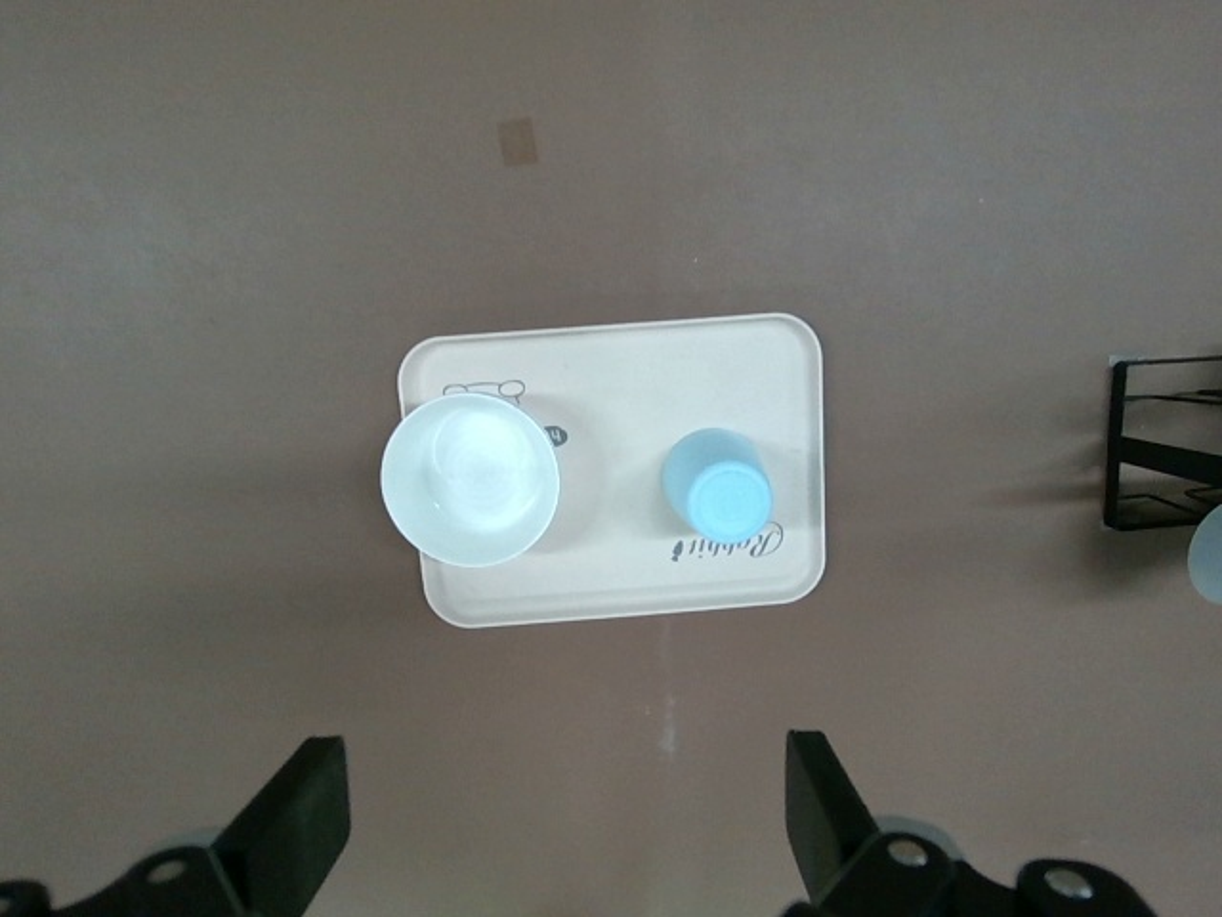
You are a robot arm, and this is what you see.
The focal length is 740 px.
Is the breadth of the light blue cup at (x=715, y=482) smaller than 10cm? yep
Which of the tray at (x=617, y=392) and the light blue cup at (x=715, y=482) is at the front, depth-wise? light blue cup
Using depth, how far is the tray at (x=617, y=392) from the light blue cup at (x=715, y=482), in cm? 11.9
